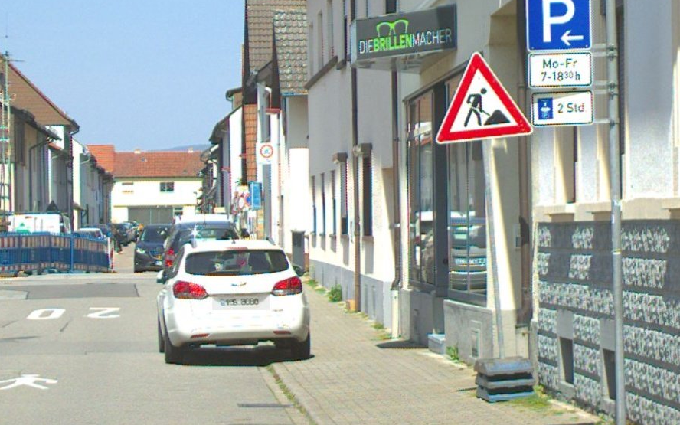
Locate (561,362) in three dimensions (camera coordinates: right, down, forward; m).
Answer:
(1.92, 1.29, 22.76)

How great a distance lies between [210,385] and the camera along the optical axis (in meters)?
27.9

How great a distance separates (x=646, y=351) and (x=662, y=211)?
115 cm

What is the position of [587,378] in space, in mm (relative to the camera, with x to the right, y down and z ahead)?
(2024, 1349, 21497)

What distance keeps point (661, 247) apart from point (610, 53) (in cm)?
153

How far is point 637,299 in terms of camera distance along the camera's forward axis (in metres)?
18.9

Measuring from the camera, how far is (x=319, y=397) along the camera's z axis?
25.2 meters

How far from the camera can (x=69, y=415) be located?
2292cm

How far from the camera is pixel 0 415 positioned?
22752 mm

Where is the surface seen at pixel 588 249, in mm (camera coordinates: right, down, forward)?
(1994, 294, 21120)

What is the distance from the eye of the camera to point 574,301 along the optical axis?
21844 mm

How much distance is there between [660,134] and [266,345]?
1479cm

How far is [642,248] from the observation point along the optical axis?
1849 cm

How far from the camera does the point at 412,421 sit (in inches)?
837

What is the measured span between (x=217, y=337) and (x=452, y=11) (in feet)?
15.9

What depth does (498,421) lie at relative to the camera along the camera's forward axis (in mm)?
20464

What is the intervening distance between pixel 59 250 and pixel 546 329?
42062mm
